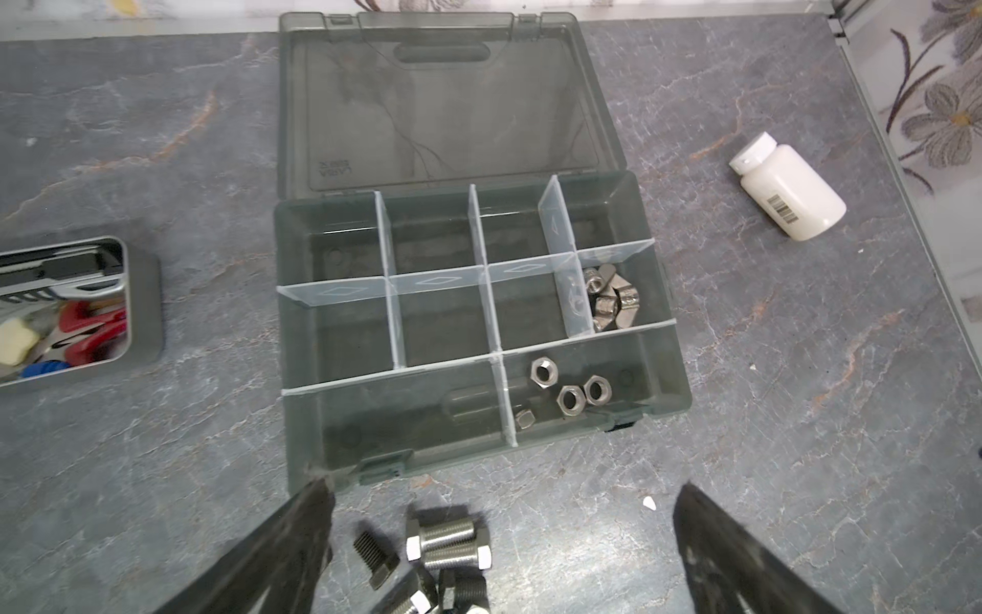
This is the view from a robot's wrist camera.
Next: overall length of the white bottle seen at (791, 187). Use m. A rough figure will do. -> 0.11 m
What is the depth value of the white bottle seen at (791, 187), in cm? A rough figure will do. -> 34 cm
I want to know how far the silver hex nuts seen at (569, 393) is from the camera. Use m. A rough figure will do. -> 0.30 m
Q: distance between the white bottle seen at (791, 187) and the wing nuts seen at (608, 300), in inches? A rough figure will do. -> 9 in
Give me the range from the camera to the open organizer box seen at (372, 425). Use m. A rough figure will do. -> 0.27 m
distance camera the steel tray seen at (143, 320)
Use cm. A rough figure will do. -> 25 cm
